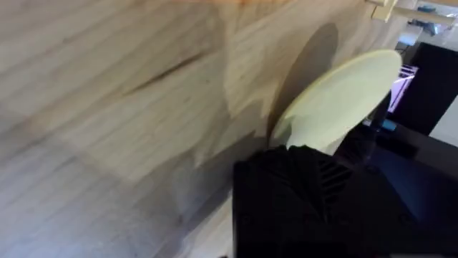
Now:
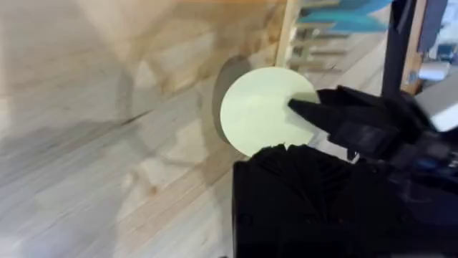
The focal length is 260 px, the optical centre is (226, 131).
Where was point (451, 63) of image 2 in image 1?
[424, 29]
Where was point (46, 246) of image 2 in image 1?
out of view
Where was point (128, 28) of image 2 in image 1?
out of view
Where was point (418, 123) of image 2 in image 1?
out of view
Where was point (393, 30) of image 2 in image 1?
out of view
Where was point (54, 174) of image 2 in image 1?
out of view
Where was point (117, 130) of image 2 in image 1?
[124, 106]
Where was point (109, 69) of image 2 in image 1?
out of view
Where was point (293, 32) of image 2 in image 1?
out of view
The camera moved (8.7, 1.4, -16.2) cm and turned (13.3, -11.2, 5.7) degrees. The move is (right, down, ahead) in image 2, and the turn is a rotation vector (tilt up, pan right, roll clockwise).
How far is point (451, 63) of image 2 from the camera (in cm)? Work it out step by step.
Match in image 1: (424, 29)
Lens distortion: small
With the camera's turn undone = (424, 29) rotated by (-13.3, 11.2, -5.7) degrees = (488, 59)
Disparity in x = 488 - 451 = 37 px
Pixels from centre = 488 - 226 = 262 px
Depth = (focal length · move right - pixels from centre · move ahead) / disparity = (260 · 8.7 - 262 · (-16.2)) / 37 = (2262 - (-4244.4)) / 37 = 6506.4 / 37 = 175.8 cm
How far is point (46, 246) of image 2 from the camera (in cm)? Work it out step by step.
Match in image 1: out of view, so can't triangulate
Estimated depth ≈ 22.4 cm
